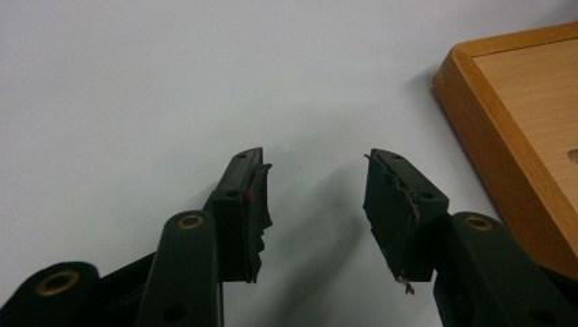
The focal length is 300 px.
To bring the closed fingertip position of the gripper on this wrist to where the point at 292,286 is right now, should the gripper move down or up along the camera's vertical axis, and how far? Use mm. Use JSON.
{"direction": "down", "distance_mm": 35}

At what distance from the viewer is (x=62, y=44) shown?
16.1 centimetres

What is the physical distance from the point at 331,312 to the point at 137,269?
65 millimetres

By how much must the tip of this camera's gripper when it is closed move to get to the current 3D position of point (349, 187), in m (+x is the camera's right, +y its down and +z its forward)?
(0.015, 0.002, 0.005)

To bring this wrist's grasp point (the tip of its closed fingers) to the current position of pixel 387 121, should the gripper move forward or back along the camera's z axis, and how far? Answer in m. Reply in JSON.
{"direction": "forward", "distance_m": 0.019}

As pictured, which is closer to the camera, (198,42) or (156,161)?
(156,161)

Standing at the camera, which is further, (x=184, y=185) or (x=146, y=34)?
(x=146, y=34)

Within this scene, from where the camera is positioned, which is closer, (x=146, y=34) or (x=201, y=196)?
(x=201, y=196)

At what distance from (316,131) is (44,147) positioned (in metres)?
0.122

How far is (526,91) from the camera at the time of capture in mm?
112

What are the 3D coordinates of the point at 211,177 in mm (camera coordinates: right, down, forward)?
(-32, 6, 122)

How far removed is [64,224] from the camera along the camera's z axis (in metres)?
0.115

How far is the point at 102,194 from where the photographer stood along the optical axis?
0.120 meters

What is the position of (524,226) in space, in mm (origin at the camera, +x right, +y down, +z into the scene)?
(80, 22, 100)

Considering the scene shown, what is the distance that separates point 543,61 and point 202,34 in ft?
0.519

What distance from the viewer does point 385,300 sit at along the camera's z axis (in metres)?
0.100

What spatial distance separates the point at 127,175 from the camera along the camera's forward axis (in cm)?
12.4

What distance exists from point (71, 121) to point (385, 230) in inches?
5.71

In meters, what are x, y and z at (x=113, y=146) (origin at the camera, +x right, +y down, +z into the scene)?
(-0.078, -0.008, 0.130)

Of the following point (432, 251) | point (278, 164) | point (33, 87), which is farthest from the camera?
point (33, 87)

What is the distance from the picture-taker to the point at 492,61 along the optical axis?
0.390 ft

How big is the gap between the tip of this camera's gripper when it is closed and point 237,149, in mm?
38

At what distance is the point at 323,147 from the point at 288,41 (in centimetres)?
6.7

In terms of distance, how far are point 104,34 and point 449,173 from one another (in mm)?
190

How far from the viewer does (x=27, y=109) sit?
5.56 inches

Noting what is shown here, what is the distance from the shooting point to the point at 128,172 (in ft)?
0.408

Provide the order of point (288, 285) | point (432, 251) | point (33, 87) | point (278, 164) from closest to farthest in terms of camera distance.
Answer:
point (432, 251) < point (288, 285) < point (278, 164) < point (33, 87)
